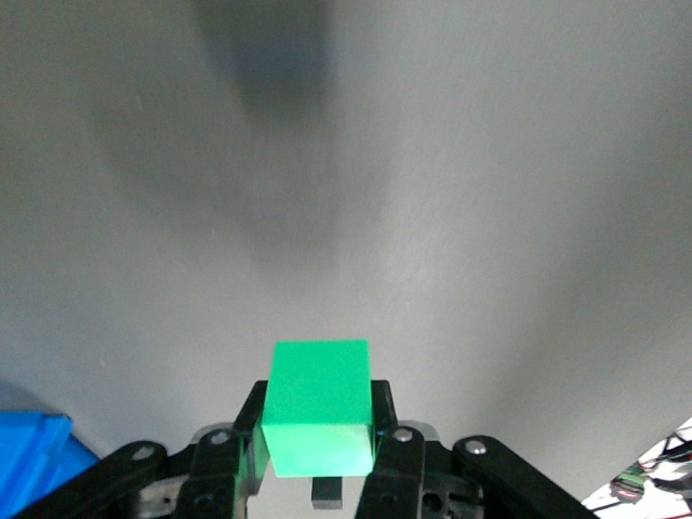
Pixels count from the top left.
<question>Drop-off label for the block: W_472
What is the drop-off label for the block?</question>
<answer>The drop-off label for the block is W_472.</answer>
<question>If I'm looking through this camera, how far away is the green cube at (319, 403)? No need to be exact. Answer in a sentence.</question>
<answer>I'd estimate 133 mm.</answer>
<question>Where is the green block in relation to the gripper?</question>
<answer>The green block is between the two black fingers of the gripper.</answer>
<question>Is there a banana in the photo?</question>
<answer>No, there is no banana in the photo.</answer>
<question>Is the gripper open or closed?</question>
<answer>Closed around a block</answer>
